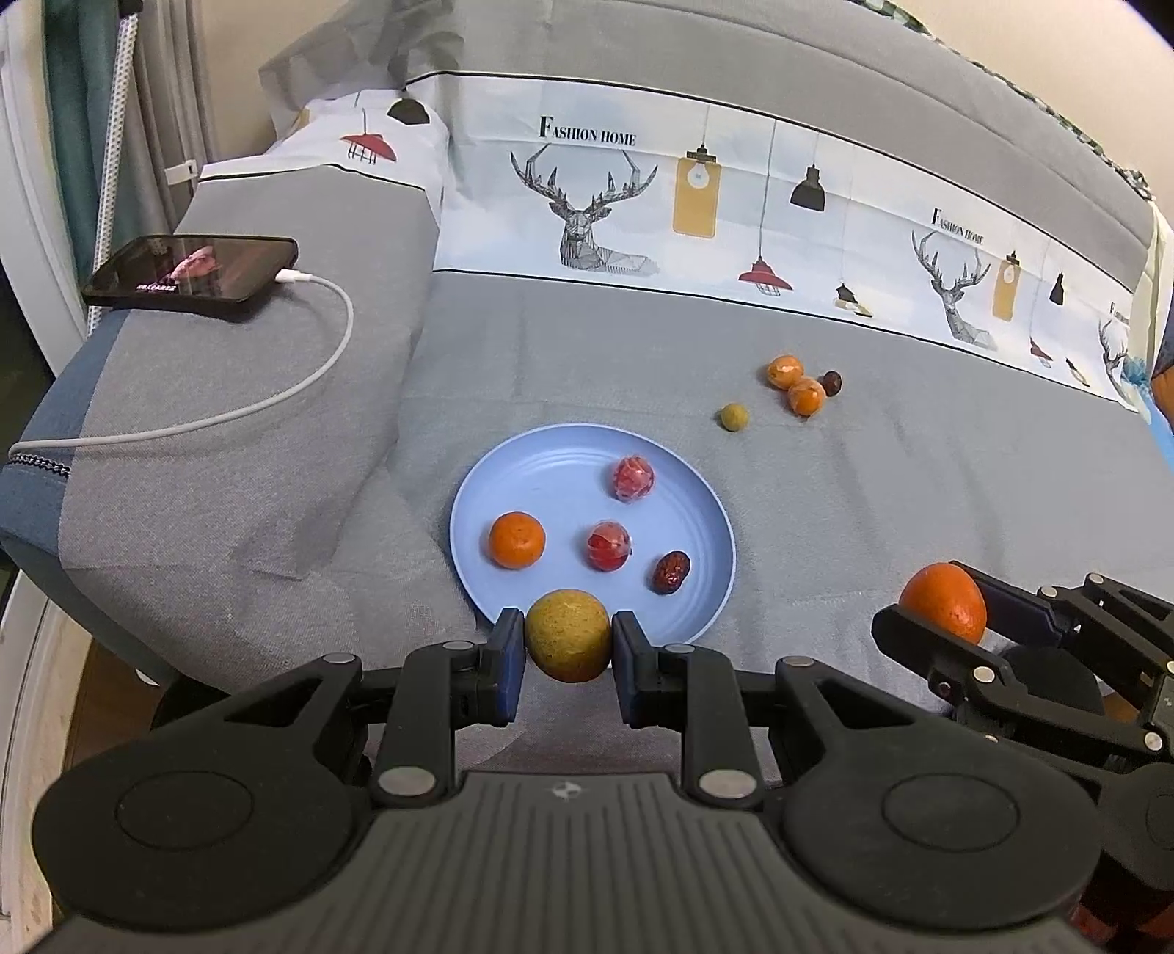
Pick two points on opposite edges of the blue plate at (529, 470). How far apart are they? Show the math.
Physical size ≈ 20.1 cm
Opposite edges: (450, 511), (735, 547)
Size in pixels = sqrt((735 - 450)^2 + (547 - 511)^2) = 287 px
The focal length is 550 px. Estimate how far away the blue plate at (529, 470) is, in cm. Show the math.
Distance = focal length * physical size / size in pixels = 550 * 20.1 / 287 = 38.5 cm
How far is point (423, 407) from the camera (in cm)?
44.9
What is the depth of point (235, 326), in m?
0.266
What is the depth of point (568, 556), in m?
0.376
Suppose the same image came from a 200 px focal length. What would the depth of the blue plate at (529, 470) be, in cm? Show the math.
Distance = focal length * physical size / size in pixels = 200 * 20.1 / 287 = 14.0 cm
